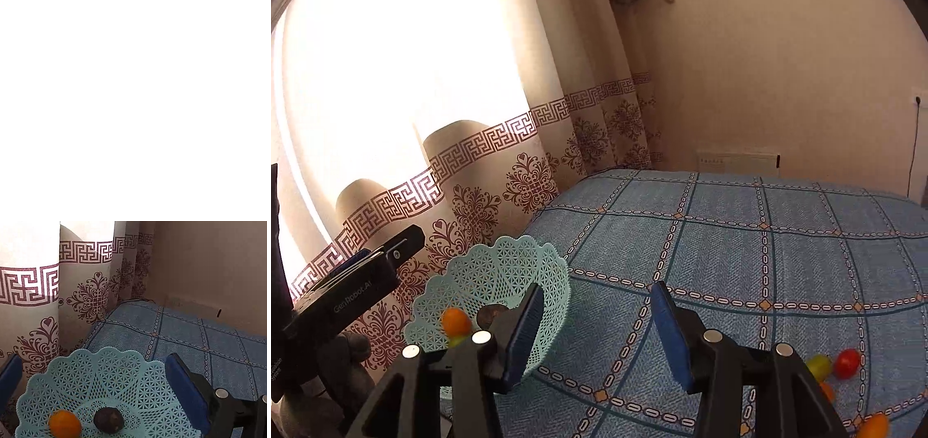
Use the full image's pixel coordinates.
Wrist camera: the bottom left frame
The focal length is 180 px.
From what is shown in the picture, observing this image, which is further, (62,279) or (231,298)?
(231,298)

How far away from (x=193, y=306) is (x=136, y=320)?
953 mm

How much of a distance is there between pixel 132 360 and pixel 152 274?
106.3cm

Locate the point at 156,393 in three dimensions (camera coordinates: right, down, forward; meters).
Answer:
(0.038, 0.096, 0.264)

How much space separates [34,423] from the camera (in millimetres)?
175

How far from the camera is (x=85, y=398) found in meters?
0.253

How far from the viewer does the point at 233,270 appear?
3.601ft

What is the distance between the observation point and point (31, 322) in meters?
0.210

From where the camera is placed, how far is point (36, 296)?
19.3 cm

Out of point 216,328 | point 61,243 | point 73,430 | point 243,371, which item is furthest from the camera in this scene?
point 216,328

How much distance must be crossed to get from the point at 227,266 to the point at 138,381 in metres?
1.152

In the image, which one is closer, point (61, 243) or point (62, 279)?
point (61, 243)

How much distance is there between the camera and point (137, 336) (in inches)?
15.93

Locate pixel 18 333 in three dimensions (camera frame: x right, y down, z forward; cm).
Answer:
(-15.3, 0.9, 21.4)

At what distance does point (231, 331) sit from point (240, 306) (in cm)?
86.4

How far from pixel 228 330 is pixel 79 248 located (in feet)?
1.570

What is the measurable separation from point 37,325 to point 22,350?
0.054 m

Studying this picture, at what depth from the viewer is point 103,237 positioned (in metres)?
0.363

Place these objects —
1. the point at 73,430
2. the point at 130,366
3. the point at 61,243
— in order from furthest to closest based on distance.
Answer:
the point at 61,243 → the point at 130,366 → the point at 73,430

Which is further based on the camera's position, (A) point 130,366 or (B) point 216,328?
(B) point 216,328

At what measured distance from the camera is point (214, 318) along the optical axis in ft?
4.252

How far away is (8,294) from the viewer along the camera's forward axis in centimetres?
18.1

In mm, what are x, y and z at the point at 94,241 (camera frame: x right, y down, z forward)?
(-78, -186, 356)
